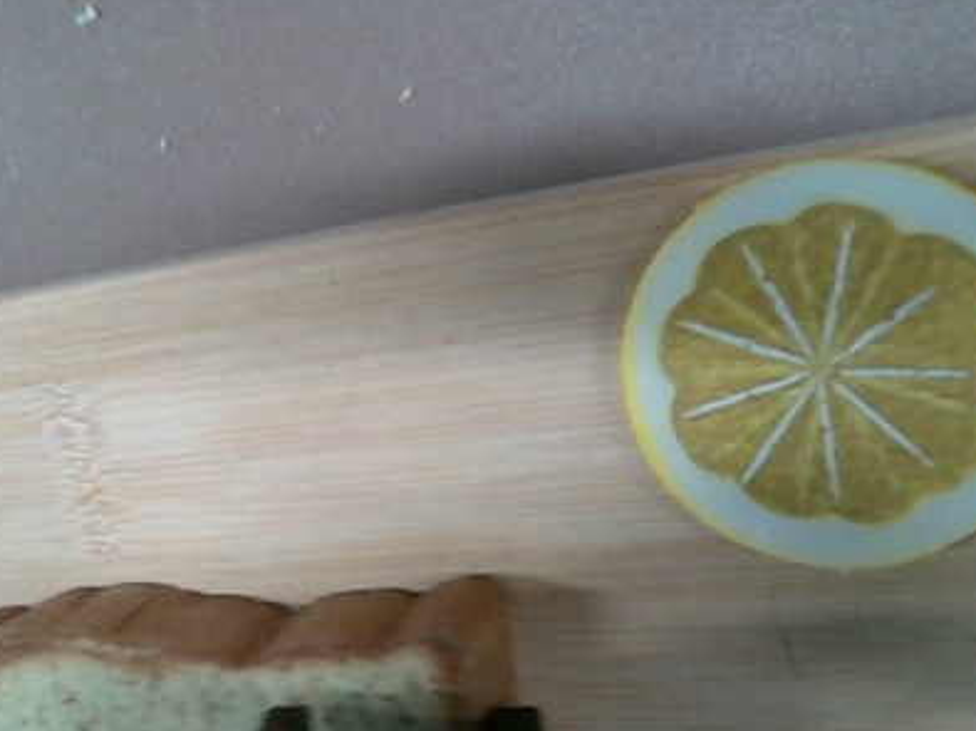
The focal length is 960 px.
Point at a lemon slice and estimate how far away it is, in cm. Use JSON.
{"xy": [850, 343], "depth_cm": 13.1}
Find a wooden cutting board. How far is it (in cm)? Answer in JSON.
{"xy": [385, 402], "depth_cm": 15.9}
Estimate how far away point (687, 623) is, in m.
0.154
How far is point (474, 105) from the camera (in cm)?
15.2
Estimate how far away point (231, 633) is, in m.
0.169
